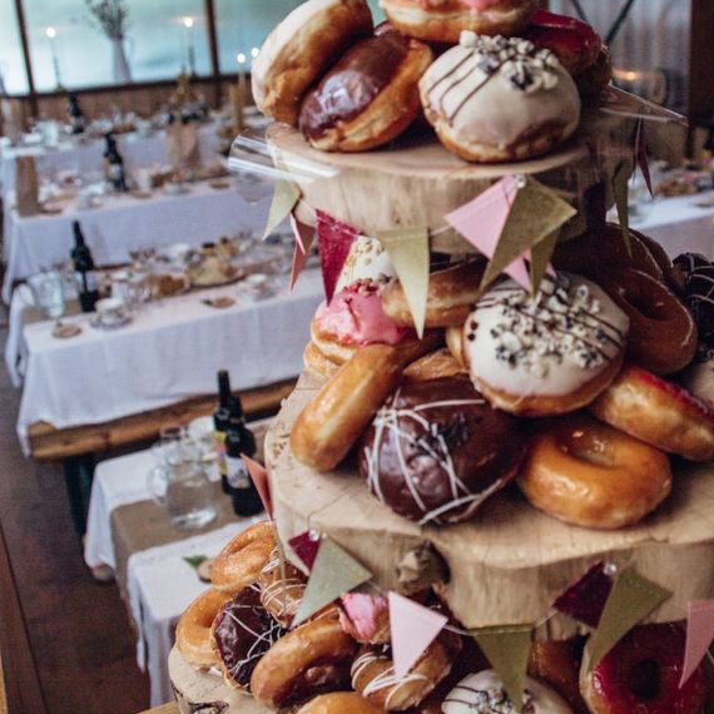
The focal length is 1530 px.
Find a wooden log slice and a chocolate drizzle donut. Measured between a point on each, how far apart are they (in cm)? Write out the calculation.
Wooden log slice: pixel (543, 544), depth ≈ 85.5 cm
Chocolate drizzle donut: pixel (439, 451), depth ≈ 85.7 cm
Gap across the image ≈ 7.8 cm
Depth gap = 85.7 - 85.5 = 0.2 cm
Distance = √(gap across the image² + depth gap²) = √(7.8² + 0.2²) = 7.8 cm
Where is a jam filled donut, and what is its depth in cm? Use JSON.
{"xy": [544, 345], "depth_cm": 85.9}
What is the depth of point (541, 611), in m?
0.85
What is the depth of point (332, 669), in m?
1.01
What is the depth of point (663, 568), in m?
0.86
